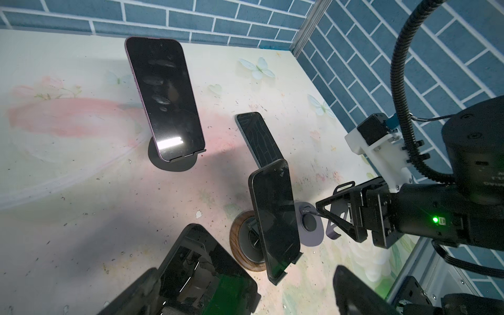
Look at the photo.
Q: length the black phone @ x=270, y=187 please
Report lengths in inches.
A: Approximately 6.0 inches.
